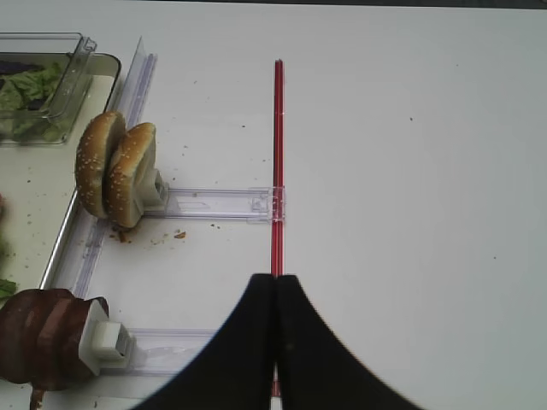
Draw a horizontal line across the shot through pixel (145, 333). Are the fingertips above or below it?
The fingertips appear above pixel (145, 333) in the shot.
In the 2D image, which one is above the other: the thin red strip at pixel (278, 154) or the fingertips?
The thin red strip at pixel (278, 154) appears above the fingertips in the 2D image.
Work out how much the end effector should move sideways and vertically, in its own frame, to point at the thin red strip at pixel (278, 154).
Move 0.5 centimetres right and 5.5 centimetres down.
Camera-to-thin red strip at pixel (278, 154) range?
43.3 centimetres or so.
